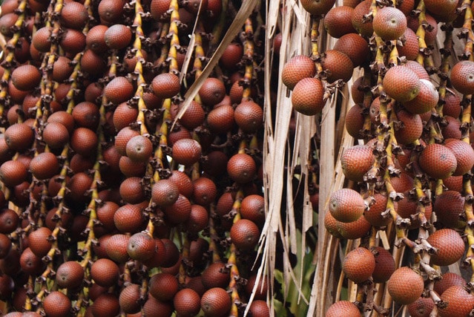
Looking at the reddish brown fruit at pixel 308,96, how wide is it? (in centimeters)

4.0 cm.

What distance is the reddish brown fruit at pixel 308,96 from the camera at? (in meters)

1.302 m.

